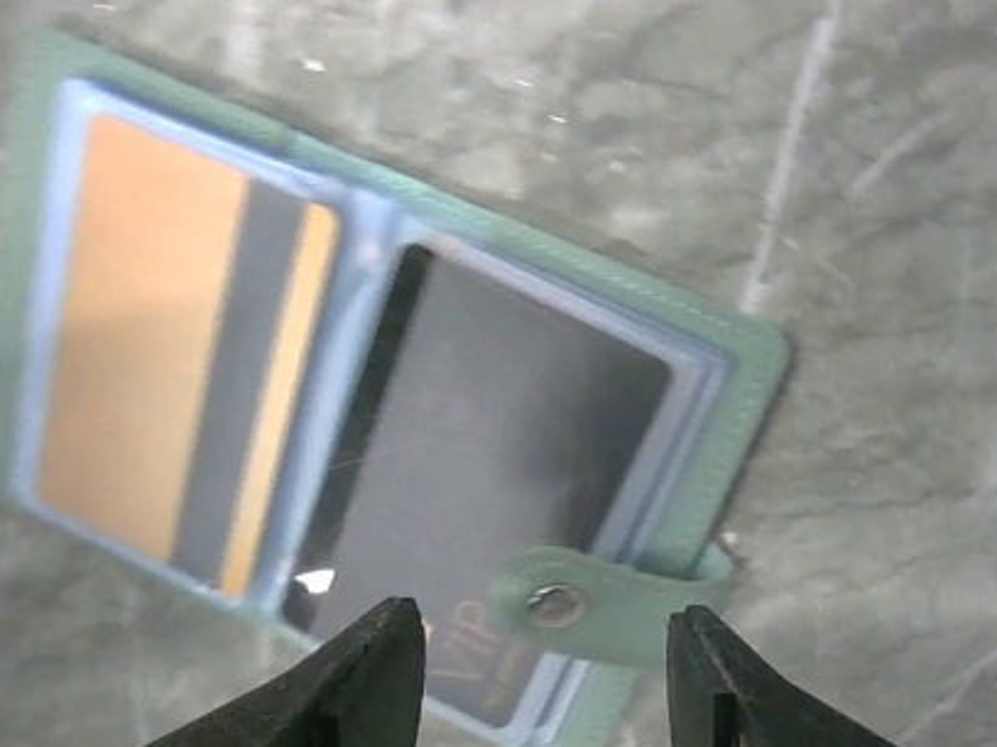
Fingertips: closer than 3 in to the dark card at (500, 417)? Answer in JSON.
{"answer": true}
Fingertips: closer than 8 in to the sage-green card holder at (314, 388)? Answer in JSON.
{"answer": true}
